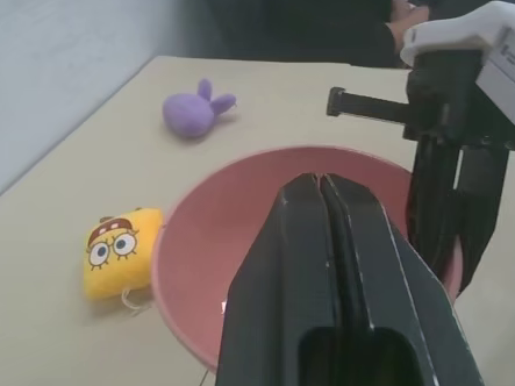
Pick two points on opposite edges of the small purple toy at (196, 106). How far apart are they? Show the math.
Actual size ≈ 5.7 cm
Edges: (183, 93), (214, 124)
Size in pixels = √((214 − 183)² + (124 − 93)²) = 44 px
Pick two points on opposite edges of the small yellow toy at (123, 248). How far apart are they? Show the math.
Actual size ≈ 6.8 cm
Edges: (123, 215), (123, 292)
Size in pixels = 292 − 215 = 77 px
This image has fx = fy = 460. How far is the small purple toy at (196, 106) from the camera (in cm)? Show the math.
Distance from the camera = focal length × actual size ÷ size in pixels = 460 × 5.7 ÷ 44 = 59.6 cm
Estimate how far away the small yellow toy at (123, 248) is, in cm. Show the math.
Distance from the camera = focal length × actual size ÷ size in pixels = 460 × 6.8 ÷ 77 = 40.6 cm
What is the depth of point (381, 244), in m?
0.068
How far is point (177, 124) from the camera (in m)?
0.591
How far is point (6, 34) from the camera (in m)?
0.570
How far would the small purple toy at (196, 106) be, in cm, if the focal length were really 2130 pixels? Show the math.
Distance from the camera = focal length × actual size ÷ size in pixels = 2130 × 5.7 ÷ 44 = 275.9 cm
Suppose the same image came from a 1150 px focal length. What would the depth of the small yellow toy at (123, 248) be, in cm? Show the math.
Distance from the camera = focal length × actual size ÷ size in pixels = 1150 × 6.8 ÷ 77 = 101.6 cm
